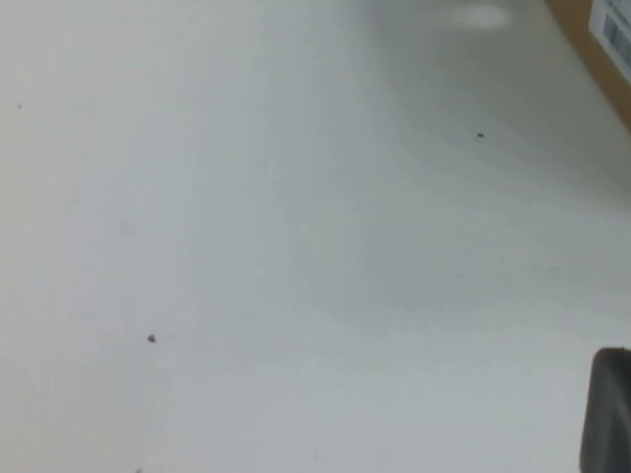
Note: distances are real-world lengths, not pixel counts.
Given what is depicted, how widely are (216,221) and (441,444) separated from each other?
0.125m

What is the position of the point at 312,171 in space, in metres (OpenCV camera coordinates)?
(-0.001, -0.027, 0.342)

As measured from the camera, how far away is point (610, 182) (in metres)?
0.334

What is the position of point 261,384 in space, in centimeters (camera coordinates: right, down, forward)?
(-1.7, 4.7, 26.4)

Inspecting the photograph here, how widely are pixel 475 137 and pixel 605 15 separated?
0.082 meters

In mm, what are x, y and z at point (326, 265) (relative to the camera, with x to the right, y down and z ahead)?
(4, 11, 302)

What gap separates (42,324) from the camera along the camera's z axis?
28.4cm

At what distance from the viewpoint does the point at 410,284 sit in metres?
0.294

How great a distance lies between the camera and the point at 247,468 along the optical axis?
0.242 meters

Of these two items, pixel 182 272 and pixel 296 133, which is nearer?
pixel 182 272

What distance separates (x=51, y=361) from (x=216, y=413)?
0.058 meters

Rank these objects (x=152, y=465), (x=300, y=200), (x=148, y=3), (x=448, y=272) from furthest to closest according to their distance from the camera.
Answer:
(x=148, y=3) → (x=300, y=200) → (x=448, y=272) → (x=152, y=465)

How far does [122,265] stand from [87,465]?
0.269ft

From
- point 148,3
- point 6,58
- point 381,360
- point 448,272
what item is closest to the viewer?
point 381,360

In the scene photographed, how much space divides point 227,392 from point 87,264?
80mm

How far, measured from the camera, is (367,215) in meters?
0.322

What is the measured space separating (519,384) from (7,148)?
0.230 meters

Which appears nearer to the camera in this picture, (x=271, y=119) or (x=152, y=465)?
(x=152, y=465)

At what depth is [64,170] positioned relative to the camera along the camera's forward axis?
34.5 cm

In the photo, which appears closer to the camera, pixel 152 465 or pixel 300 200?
pixel 152 465

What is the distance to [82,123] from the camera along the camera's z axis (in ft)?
1.212

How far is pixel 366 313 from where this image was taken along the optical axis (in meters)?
0.285

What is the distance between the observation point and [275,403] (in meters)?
0.258
